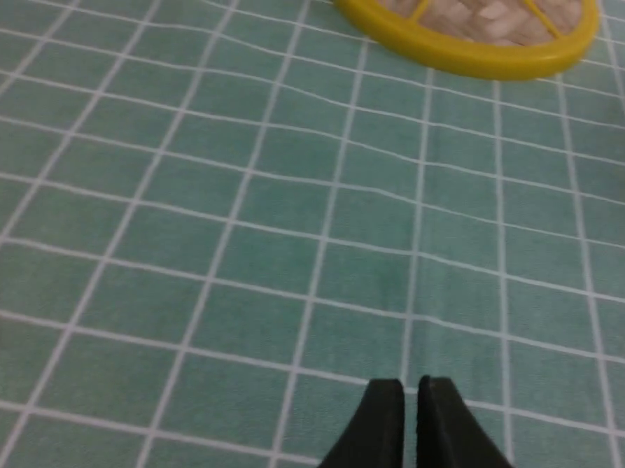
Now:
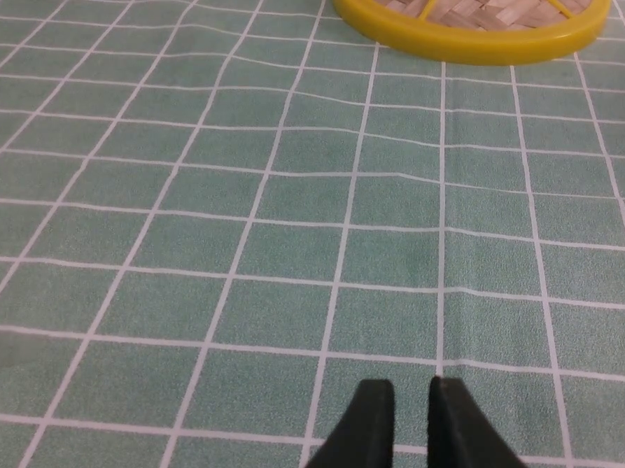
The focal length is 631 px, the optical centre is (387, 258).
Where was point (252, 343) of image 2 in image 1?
[225, 354]
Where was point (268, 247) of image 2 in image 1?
[247, 252]
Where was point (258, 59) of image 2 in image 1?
[249, 41]
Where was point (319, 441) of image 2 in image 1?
[283, 459]
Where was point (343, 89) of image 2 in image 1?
[330, 86]
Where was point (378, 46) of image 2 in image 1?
[367, 40]
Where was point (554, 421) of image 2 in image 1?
hidden
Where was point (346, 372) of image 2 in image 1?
[315, 390]
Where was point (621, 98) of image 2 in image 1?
[598, 132]
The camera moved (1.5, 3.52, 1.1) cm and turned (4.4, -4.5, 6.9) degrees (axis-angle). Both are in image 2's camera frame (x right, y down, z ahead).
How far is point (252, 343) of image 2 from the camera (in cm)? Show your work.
Same point in image 1: (225, 354)
Lens distortion: small
Corrected for the turn = (225, 354) rotated by (-4.4, 4.5, -6.9) degrees = (290, 418)
Parallax in y = 418 - 343 = 75 px
Pixels from centre = 418 - 258 = 160 px
Depth = (focal length · move down - pixels from centre · move ahead) / parallax = (631 · 3.52 - 160 · 1.1) / 75 = (2221.12 - 176) / 75 = 2045.12 / 75 = 27.3 cm
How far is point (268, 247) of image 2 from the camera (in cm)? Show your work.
Same point in image 1: (247, 252)
Lens distortion: small
Corrected for the turn = (247, 252) rotated by (-4.4, 4.5, -6.9) degrees = (301, 314)
Parallax in y = 314 - 247 = 67 px
Pixels from centre = 314 - 258 = 56 px
Depth = (focal length · move down - pixels from centre · move ahead) / parallax = (631 · 3.52 - 56 · 1.1) / 67 = (2221.12 - 61.6) / 67 = 2159.52 / 67 = 32.2 cm
